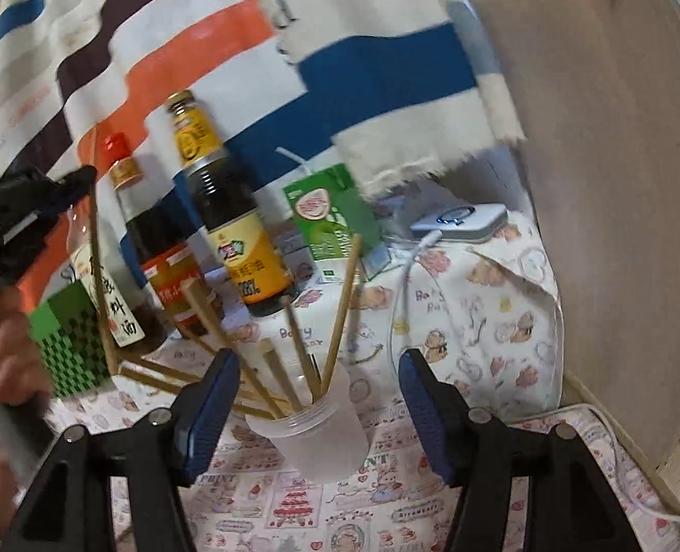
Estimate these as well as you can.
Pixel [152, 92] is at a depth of 25.0 cm.
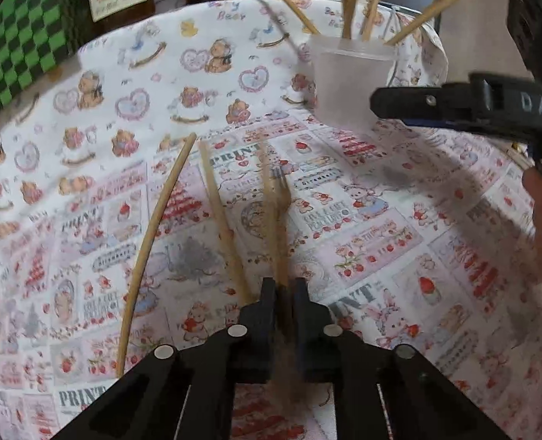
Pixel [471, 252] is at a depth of 13.2 cm.
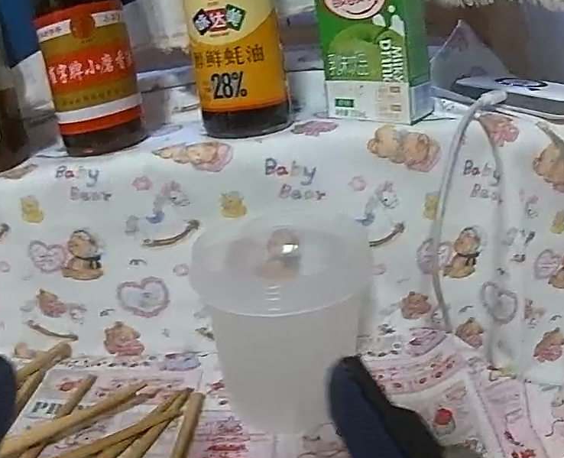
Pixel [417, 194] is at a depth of 29.1 cm.
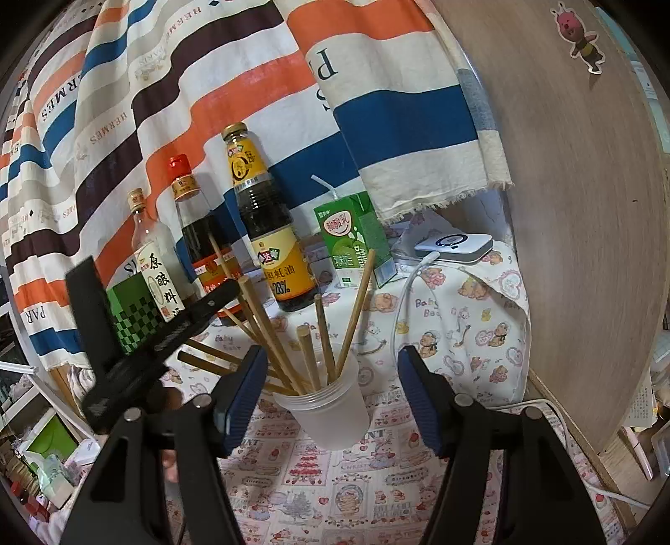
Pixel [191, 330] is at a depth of 15.1 cm.
